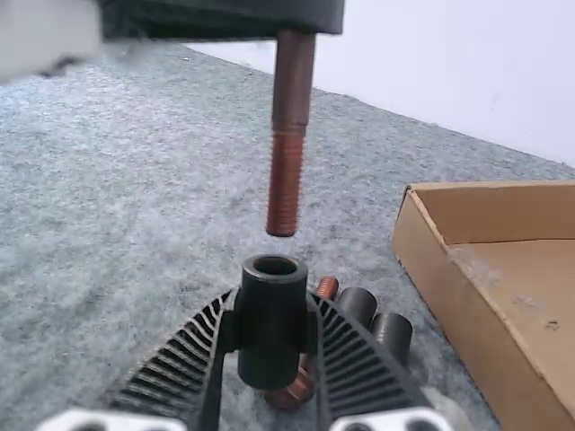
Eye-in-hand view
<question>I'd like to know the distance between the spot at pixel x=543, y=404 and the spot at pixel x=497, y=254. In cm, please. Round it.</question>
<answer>I'd say 13cm.</answer>
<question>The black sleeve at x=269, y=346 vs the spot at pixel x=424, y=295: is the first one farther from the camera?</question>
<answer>no</answer>
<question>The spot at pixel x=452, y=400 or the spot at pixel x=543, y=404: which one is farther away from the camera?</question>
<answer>Probably the spot at pixel x=452, y=400.</answer>
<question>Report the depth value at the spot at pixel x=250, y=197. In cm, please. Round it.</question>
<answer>It's roughly 29cm from the lens.</answer>
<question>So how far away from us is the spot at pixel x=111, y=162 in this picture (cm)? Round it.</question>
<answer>Maybe 31cm.</answer>
